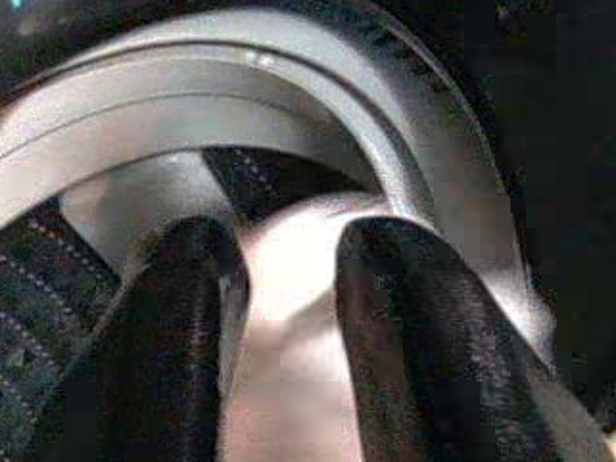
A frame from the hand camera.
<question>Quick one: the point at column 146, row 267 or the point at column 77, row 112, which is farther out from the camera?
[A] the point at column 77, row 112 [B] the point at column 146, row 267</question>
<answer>[A] the point at column 77, row 112</answer>
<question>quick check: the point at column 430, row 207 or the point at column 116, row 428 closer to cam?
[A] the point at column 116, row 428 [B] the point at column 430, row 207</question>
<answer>[A] the point at column 116, row 428</answer>
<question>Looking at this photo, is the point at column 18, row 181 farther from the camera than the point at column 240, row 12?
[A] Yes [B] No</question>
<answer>[A] Yes</answer>
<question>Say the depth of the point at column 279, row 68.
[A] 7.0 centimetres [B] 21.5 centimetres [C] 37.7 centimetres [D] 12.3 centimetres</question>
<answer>[C] 37.7 centimetres</answer>
